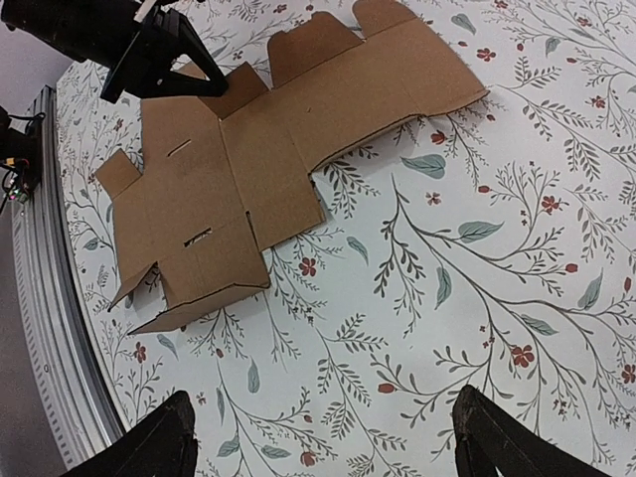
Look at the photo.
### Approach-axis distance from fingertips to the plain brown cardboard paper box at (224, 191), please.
0.212 metres

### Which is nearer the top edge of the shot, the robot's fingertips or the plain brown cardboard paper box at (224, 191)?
the plain brown cardboard paper box at (224, 191)

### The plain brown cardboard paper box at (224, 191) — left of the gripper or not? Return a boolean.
true

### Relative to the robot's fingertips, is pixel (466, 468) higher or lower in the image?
lower

